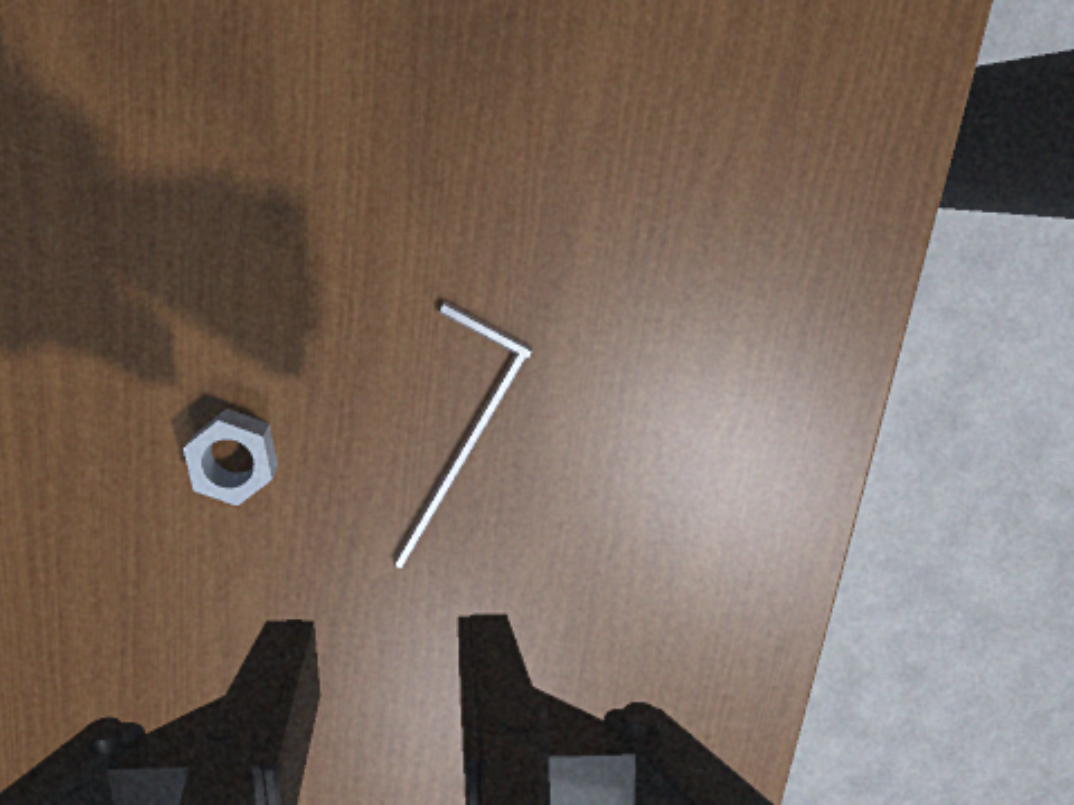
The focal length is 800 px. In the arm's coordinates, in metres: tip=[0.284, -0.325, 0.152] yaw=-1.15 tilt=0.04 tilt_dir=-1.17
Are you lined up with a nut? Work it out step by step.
Nut: at (224, 479)
Where the gripper would land: (392, 473)
Gap right in the picture ≈ -0.042 m
Gap up in the picture ≈ 0.002 m
Picture right, in the arm's axes = (cos(yaw), sin(yaw)) = (cos(-1.15), sin(-1.15)) = (0.408, -0.913)
Picture up, in the arm's axes = (-sin(yaw), cos(yaw)) = (0.913, 0.408)
Move = gap right · picture right + gap up · picture up = -0.042 · (0.408, -0.913) + 0.002 · (0.913, 0.408) = (-0.015, 0.039) m
Goal = tip + move = (0.284, -0.325) + (-0.015, 0.039) = (0.269, -0.286) m
Length of the move = √((-0.015)² + 0.039²) = 0.042 m
Lined up (within 0.02 m)? 0.042 ≥ 0.02, so no
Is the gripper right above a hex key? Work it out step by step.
Hex key: at (475, 428)
Where the gripper would land: (392, 473)
Gap right in the picture ≈ 0.021 m
Gap up in the picture ≈ 0.013 m
Picture right, in the arm's axes = (cos(yaw), sin(yaw)) = (cos(-1.15), sin(-1.15)) = (0.408, -0.913)
Picture up, in the arm's axes = (-sin(yaw), cos(yaw)) = (0.913, 0.408)
Move = gap right · picture right + gap up · picture up = 0.021 · (0.408, -0.913) + 0.013 · (0.913, 0.408) = (0.020, -0.014) m
Goal = tip + move = (0.284, -0.325) + (0.020, -0.014) = (0.304, -0.339) m
Length of the move = √(0.020² + (-0.014)²) = 0.024 m
Lined up (within 0.02 m)? 0.024 ≥ 0.02, so no
